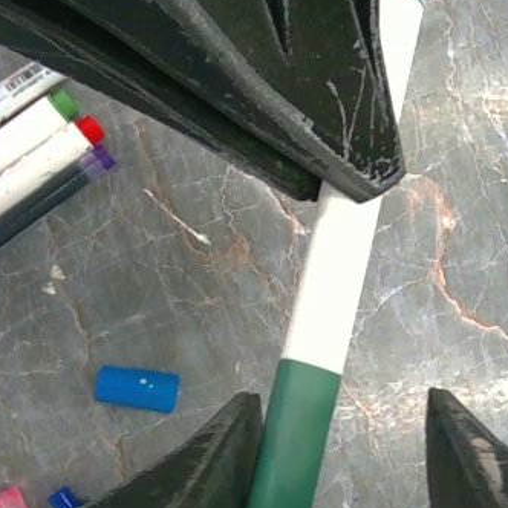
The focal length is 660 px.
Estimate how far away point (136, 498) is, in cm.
8.9
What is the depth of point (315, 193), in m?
0.131
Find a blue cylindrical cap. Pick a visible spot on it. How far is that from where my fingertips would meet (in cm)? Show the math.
Where the fingertips would meet: pixel (342, 406), depth ≈ 14.9 cm
Blue cylindrical cap: pixel (132, 386), depth ≈ 26.2 cm
Forward = object depth - fingertip depth = 26.2 - 14.9 = 11.3 cm
Right of the fingertips ≈ -8.5 cm
Down from the fingertips ≈ 0.6 cm
Total distance = √(forward² + right² + down²) = √(11.3² + (-8.5)² + 0.6²) = 14.2 cm
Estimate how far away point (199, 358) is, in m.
0.279
